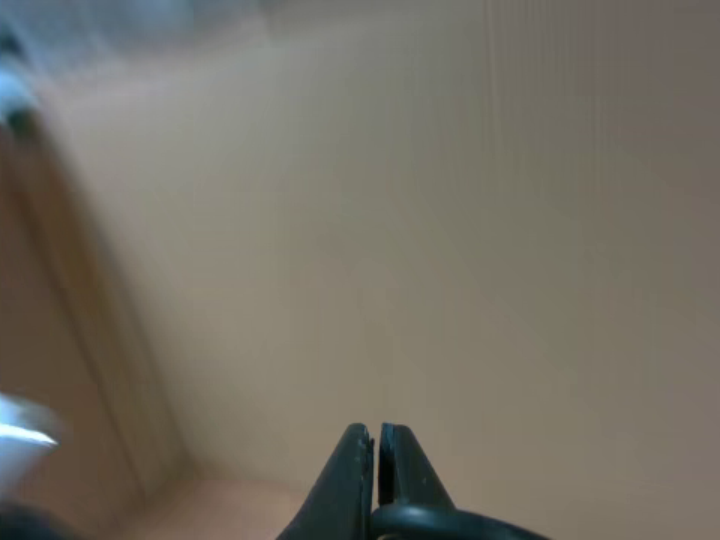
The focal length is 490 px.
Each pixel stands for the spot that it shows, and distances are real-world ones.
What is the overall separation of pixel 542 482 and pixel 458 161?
42.6 centimetres

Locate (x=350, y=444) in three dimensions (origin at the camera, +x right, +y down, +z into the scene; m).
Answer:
(-0.002, 0.029, 0.081)

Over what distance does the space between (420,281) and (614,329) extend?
224 millimetres

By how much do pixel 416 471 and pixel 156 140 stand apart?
786 millimetres

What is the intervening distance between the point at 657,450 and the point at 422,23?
52.7 cm

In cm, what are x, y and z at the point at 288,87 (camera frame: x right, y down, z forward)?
(-8.7, -22.4, 60.0)

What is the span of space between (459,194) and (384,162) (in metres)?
0.10

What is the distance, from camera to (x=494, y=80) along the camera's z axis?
1.558 feet

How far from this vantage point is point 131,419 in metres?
0.99

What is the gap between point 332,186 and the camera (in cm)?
61.9

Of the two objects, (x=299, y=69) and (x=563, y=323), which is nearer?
(x=563, y=323)

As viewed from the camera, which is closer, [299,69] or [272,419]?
[299,69]

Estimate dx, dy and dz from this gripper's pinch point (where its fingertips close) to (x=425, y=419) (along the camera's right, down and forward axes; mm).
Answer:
(89, 176, 590)

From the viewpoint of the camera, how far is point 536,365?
56.2 centimetres

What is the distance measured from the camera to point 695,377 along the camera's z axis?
1.550 ft

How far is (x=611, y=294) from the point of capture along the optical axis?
0.49 m

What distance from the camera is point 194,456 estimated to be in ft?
3.49

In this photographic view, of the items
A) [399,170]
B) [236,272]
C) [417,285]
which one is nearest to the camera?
[399,170]

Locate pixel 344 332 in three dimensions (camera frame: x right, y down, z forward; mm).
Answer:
(-22, 89, 702)

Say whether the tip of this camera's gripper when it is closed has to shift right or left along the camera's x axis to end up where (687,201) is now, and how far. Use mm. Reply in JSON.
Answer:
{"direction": "right", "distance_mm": 292}

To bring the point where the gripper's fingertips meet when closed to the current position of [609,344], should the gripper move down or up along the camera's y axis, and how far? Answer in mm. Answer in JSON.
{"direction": "down", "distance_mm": 45}

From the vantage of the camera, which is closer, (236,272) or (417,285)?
(417,285)

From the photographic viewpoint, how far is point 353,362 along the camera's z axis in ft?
2.35

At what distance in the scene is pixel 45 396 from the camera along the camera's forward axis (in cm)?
86.4

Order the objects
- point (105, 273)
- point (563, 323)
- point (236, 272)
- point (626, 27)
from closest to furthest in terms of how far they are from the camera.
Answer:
point (626, 27) < point (563, 323) < point (236, 272) < point (105, 273)

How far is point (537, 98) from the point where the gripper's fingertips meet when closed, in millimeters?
448

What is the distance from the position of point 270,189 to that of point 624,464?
56.0cm
